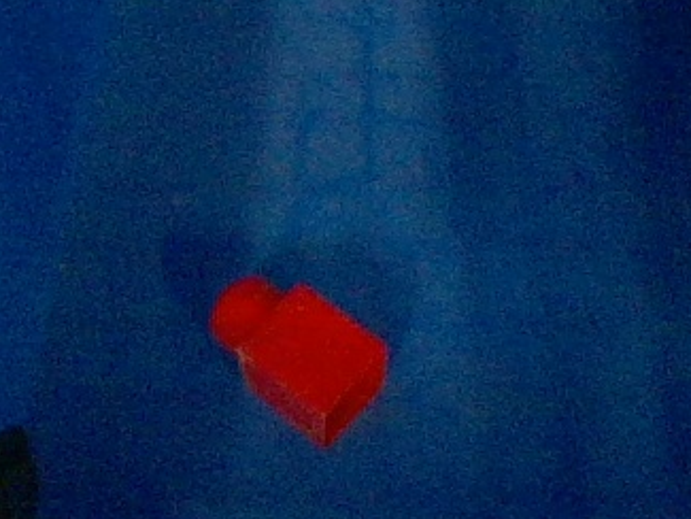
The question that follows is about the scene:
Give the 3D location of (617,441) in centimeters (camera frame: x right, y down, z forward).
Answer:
(9.2, 6.2, 29.0)

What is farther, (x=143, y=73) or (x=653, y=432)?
(x=143, y=73)

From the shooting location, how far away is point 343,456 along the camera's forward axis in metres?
0.285

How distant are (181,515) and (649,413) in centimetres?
16.3

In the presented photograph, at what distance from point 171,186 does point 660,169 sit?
0.200 metres

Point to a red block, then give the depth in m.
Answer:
(305,354), 0.266 m

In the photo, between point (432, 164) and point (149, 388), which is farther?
point (432, 164)

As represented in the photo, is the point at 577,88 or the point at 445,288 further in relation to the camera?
the point at 577,88

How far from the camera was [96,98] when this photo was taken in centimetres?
36.1

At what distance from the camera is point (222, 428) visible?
28.9cm

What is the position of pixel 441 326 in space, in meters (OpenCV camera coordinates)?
(0.035, 0.025, 0.311)

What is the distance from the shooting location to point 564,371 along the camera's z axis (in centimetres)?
30.3

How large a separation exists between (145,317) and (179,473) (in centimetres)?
6.1

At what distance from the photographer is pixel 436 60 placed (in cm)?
38.3

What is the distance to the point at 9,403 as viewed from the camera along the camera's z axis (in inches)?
10.87

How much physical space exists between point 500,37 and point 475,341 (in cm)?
15.7

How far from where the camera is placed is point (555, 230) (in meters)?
0.336

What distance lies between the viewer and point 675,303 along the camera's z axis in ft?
1.045
